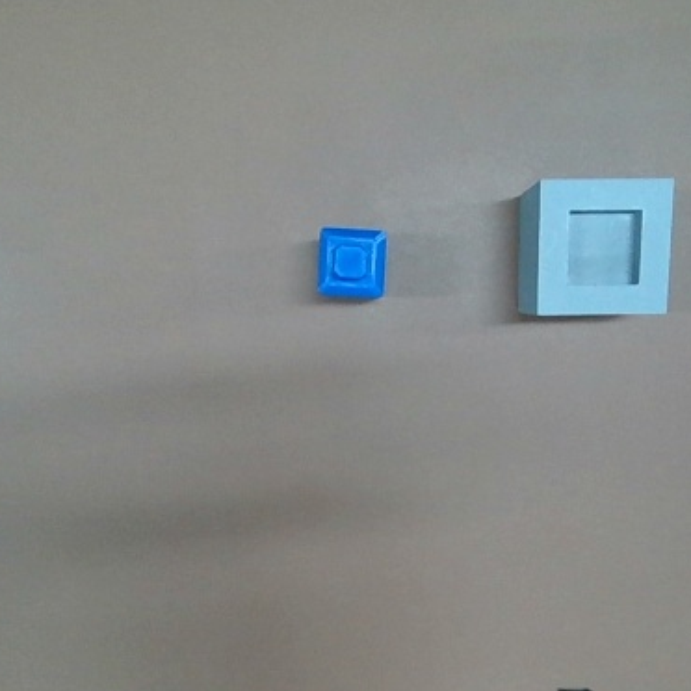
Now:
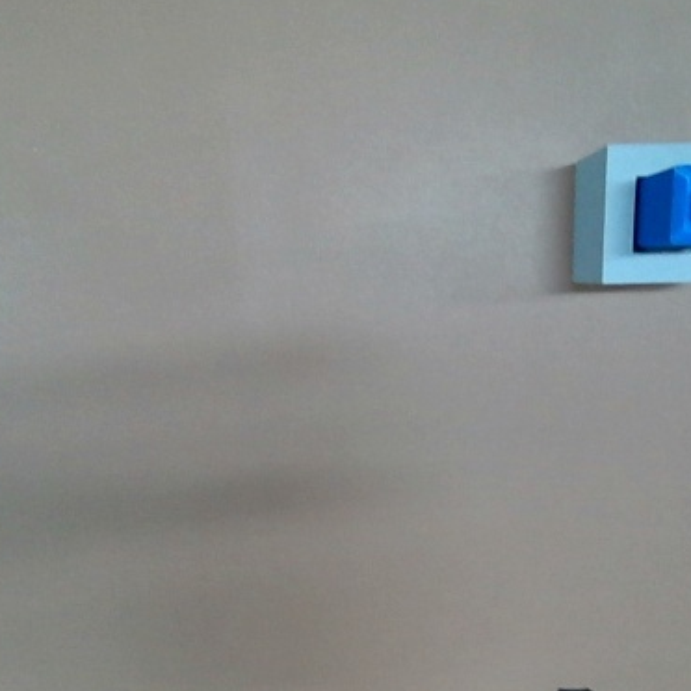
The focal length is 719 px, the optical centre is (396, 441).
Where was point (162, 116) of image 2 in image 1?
[123, 158]
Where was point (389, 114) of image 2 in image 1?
[342, 153]
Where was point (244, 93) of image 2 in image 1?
[201, 136]
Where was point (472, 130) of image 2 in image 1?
[423, 168]
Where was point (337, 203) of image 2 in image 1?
[293, 239]
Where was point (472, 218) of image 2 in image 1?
[425, 251]
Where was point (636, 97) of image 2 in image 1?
[581, 133]
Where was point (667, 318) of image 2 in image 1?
[619, 346]
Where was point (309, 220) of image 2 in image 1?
[266, 255]
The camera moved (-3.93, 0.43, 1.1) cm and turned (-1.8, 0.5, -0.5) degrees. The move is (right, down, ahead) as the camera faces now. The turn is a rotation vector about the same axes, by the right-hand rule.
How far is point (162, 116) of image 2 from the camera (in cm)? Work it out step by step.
Match in image 1: (123, 158)
Lens distortion: small
Without the rotation = (123, 158) rotated by (1.8, -0.5, 0.5) degrees = (115, 128)
Shift in x = 115 - 162 = -47 px
Pixels from centre = 115 - 396 = -281 px
Depth = (focal length × move right - pixels from centre × move ahead) / shift = (719 × (-3.93) - (-281) × 1.1) / (-47) = (-2825.67 - (-309.1)) / (-47) = -2516.57 / (-47) = 53.5 cm
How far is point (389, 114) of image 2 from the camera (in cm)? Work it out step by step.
Match in image 1: (342, 153)
Lens distortion: small
Without the rotation = (342, 153) rotated by (1.8, -0.5, 0.5) degrees = (338, 126)
Shift in x = 338 - 389 = -51 px
Pixels from centre = 338 - 396 = -58 px
Depth = (focal length × move right - pixels from centre × move ahead) / shift = (719 × (-3.93) - (-58) × 1.1) / (-51) = (-2825.67 - (-63.8)) / (-51) = -2761.87 / (-51) = 54.2 cm
